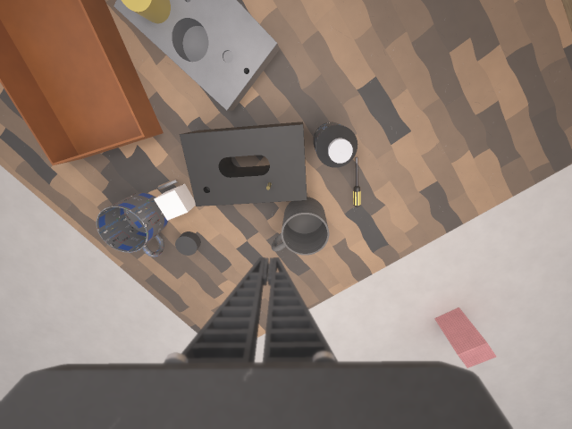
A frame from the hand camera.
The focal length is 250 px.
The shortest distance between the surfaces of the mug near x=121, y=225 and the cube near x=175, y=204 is 2 centimeters.
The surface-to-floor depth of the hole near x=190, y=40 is 4 centimeters.
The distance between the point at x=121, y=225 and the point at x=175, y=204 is 14 centimeters.
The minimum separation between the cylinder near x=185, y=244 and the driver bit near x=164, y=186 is 10 centimeters.
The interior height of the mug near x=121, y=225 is 7 centimeters.
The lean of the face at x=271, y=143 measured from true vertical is 90°.
